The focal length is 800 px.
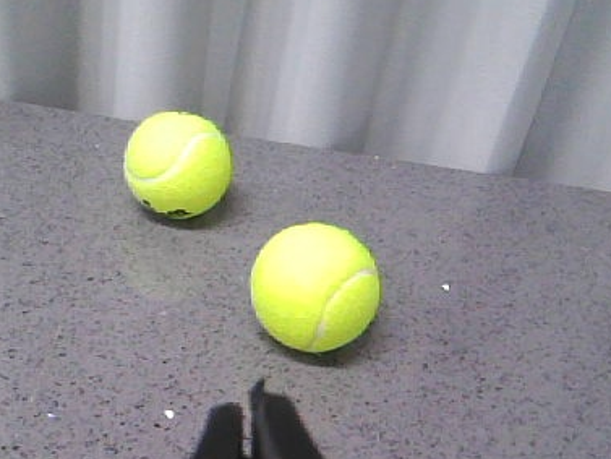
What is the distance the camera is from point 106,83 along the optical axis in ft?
2.021

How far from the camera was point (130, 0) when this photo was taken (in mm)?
573

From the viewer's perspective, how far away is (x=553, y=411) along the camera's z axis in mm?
422

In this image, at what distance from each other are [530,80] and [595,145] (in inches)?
3.51

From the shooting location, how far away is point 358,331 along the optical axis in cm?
41.1

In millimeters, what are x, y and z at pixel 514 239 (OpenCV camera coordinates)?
(144, 7, 568)

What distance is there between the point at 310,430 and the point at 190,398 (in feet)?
0.193

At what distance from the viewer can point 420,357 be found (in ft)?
1.437

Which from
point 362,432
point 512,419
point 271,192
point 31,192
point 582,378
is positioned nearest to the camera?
point 362,432

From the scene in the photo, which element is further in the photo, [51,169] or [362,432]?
[51,169]

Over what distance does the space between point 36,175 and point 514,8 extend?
1.175ft

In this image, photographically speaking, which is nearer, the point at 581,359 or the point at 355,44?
the point at 581,359

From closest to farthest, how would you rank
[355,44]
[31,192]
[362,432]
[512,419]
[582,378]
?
[362,432] → [512,419] → [582,378] → [31,192] → [355,44]

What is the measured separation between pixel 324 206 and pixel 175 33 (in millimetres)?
172

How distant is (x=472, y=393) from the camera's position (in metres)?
0.420

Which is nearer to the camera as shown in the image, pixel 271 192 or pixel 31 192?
pixel 31 192

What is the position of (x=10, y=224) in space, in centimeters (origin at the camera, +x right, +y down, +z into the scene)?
(-17.7, -0.3, 46.7)

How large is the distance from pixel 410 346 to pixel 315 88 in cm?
24.7

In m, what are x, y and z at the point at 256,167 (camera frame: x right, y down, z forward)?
(-0.036, -0.046, 0.591)

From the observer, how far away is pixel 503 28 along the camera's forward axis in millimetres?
603

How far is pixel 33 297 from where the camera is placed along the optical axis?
0.416 metres

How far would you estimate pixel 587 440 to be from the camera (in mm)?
409

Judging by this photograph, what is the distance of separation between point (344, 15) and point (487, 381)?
29.0 cm
